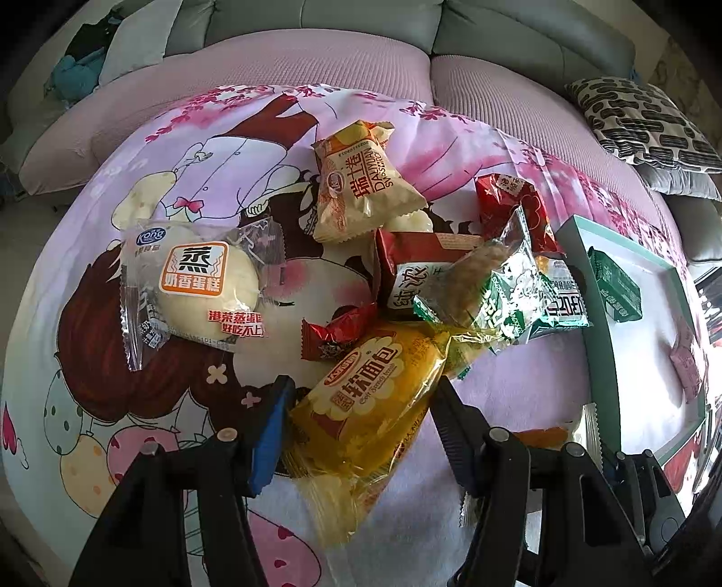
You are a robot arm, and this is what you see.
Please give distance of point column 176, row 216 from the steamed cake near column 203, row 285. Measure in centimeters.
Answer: approx 9.9cm
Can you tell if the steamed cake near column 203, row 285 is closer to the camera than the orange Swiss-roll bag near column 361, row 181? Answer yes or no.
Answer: Yes.
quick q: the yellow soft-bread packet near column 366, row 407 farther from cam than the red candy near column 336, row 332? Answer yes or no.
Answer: No.
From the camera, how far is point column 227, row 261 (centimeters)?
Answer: It's roughly 11.7cm from the lens.
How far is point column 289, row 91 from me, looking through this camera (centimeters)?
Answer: It's roughly 24.4cm from the lens.
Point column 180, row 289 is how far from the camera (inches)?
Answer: About 4.1in.
